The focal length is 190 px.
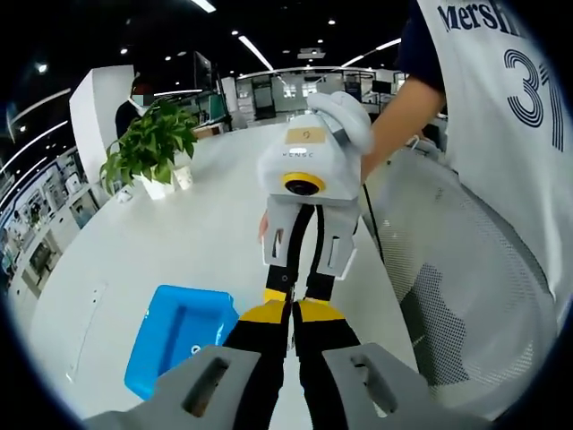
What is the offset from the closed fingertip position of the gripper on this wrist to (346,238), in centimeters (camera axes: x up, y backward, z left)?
(4.1, -3.6, -4.3)

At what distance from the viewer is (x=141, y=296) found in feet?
0.807

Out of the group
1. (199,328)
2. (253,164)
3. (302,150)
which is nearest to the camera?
(302,150)

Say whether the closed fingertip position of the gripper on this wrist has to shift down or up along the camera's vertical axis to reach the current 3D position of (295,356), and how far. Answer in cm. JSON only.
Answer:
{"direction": "down", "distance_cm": 10.2}

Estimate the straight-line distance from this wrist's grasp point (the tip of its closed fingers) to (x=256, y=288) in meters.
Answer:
0.164

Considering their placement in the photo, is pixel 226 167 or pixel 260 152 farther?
pixel 260 152

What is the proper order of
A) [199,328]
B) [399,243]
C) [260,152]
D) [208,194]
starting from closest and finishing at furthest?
[199,328] → [399,243] → [208,194] → [260,152]

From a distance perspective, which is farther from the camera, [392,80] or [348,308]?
[392,80]

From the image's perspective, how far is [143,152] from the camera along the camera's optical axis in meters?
0.418

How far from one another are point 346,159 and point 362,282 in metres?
0.202

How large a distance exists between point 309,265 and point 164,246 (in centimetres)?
31.9

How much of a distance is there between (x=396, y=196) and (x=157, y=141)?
596 millimetres

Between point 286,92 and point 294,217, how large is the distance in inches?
246.03

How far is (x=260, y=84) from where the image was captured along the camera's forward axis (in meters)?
4.898

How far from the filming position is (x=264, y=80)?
189.26 inches

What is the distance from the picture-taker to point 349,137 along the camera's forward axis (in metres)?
0.113

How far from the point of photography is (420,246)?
240 millimetres

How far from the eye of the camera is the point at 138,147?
0.389m

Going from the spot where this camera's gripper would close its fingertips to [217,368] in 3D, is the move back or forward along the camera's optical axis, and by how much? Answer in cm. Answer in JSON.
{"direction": "back", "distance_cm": 7.0}

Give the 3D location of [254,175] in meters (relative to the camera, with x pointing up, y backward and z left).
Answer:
(0.138, -0.607, 0.116)

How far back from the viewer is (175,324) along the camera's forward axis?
20.6 cm

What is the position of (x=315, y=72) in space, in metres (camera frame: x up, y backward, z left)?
(4.456, -4.550, -0.788)

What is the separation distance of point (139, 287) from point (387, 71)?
22.704ft

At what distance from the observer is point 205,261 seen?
1.031 feet

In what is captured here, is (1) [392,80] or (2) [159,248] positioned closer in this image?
(2) [159,248]

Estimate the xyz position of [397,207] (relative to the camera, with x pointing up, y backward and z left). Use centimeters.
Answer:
(1.7, -30.0, -19.3)

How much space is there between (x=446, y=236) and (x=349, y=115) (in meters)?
0.226
